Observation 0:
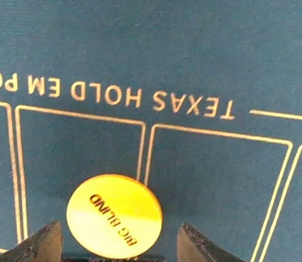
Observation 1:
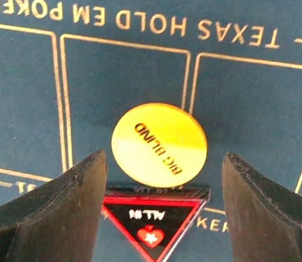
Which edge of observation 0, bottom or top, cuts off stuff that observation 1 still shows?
bottom
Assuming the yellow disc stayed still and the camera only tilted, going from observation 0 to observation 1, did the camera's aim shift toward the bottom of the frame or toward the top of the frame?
toward the bottom of the frame
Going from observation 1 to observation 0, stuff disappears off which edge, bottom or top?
bottom
